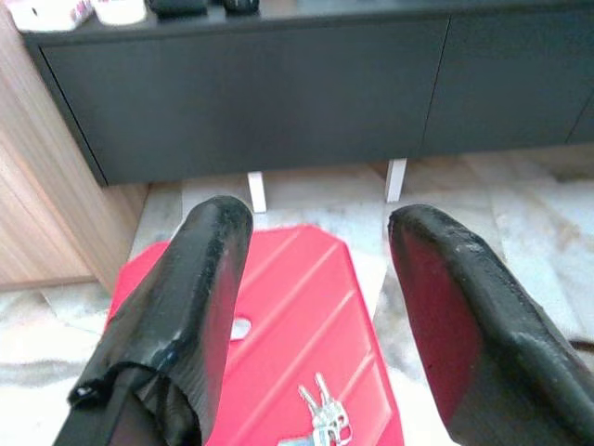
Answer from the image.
distance between the surface at (342, 403) and the keys @ (320, 419): 2.1 cm
the keys @ (320, 419) distance from lens: 27.9 cm
farther of the surface at (384, 400) and the surface at (188, 237): the surface at (384, 400)
depth at the surface at (342, 403): 28.8 cm
camera-to-surface at (97, 17) distance: 68.1 cm
spatial distance the surface at (188, 237) to the surface at (558, 291): 101.1 cm
